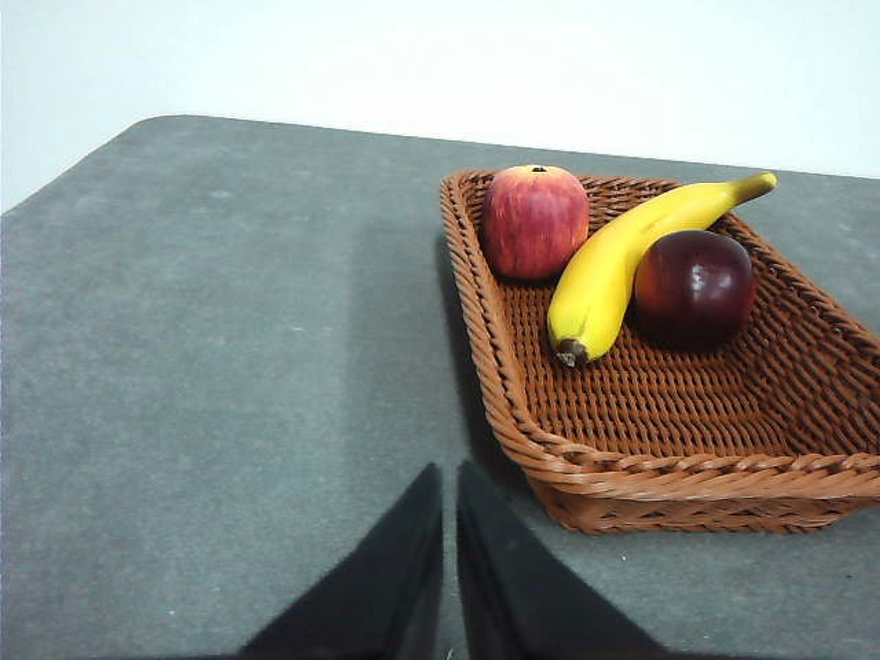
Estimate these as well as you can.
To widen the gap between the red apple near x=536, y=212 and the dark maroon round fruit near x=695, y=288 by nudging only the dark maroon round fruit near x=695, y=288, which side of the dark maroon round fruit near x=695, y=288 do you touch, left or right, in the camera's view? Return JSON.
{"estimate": "left"}
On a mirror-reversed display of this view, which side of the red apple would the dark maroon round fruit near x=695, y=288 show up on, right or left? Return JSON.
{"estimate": "left"}
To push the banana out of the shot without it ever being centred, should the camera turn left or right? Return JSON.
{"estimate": "left"}
